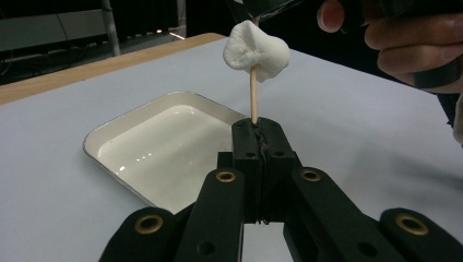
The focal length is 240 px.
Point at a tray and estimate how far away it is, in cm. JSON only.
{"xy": [90, 143], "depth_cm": 23.1}
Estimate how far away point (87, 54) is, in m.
1.862
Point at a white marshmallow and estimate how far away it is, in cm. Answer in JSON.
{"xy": [254, 50], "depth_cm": 10.7}
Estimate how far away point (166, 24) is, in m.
2.465
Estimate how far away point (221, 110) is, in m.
0.297
